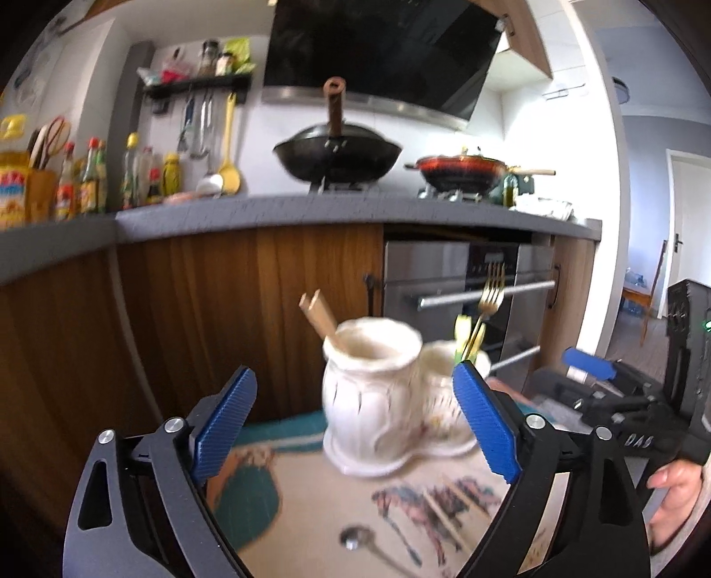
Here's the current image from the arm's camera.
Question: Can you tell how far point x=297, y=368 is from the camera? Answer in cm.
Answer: 48.6

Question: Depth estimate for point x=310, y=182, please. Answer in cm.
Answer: 68.4

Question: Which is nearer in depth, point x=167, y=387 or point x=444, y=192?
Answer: point x=167, y=387

